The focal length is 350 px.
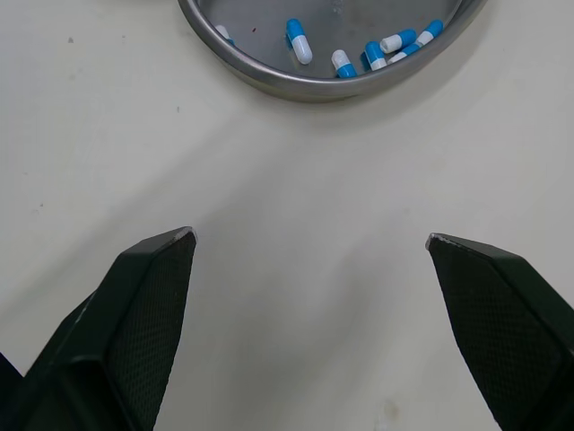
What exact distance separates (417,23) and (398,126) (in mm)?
62

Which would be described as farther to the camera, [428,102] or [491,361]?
[428,102]

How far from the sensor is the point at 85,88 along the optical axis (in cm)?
15.5

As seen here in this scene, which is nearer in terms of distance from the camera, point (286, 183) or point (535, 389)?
point (535, 389)

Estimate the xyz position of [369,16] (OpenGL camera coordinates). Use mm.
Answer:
(43, 104, -180)

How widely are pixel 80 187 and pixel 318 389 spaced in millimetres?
129

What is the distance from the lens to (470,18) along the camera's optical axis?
159 mm

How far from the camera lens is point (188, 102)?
0.16 metres

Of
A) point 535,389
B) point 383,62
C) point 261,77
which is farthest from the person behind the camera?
point 383,62

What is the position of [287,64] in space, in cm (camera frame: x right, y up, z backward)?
(0.0, 7.3, -16.7)

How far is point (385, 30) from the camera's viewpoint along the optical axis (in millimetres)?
179

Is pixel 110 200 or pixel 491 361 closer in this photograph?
pixel 491 361

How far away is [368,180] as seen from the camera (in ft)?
0.52

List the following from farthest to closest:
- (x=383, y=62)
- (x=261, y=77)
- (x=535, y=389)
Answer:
(x=383, y=62) > (x=261, y=77) > (x=535, y=389)

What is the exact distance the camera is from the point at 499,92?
6.95 inches

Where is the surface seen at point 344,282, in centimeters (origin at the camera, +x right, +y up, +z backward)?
(2.4, -2.7, -14.8)

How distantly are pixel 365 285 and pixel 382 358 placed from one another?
0.03 metres

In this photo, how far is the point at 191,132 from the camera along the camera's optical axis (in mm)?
157

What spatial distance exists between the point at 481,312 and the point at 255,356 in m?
0.09

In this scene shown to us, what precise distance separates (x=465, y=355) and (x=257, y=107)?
0.13m

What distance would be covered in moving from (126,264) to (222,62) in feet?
0.41

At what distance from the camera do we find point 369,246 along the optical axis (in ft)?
0.50

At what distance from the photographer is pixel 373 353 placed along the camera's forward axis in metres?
0.14
